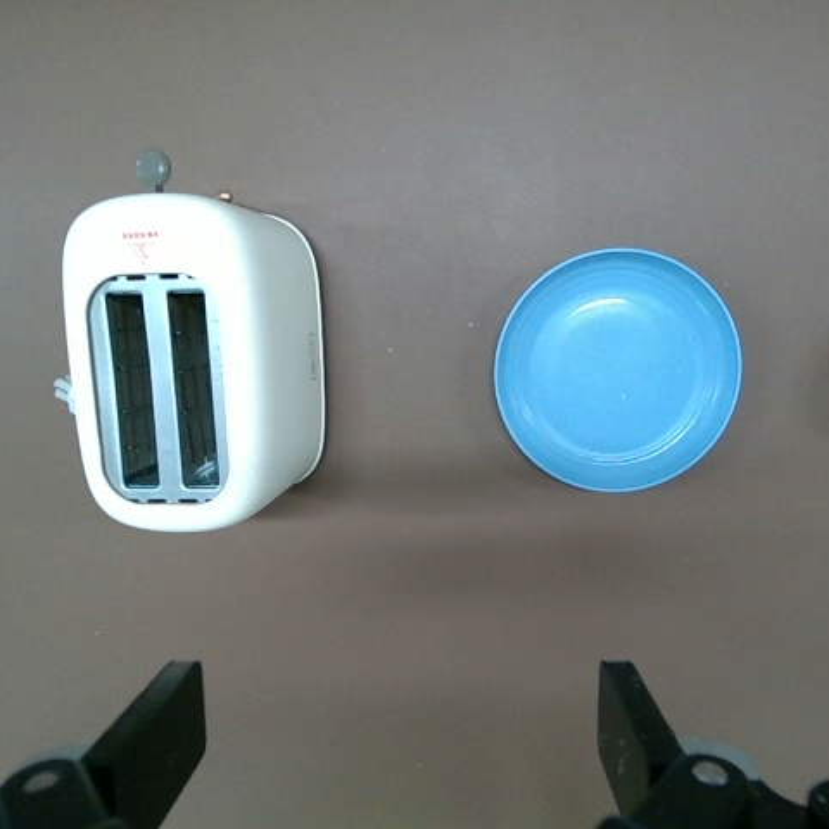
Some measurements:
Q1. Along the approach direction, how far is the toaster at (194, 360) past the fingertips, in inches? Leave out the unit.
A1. 11.5

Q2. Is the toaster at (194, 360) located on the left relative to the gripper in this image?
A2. Yes.

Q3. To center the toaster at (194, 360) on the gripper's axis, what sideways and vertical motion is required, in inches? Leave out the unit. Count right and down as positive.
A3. [-6.3, -3.1]

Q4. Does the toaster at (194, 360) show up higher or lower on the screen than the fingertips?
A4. Higher.

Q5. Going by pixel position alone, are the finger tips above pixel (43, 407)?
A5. No.

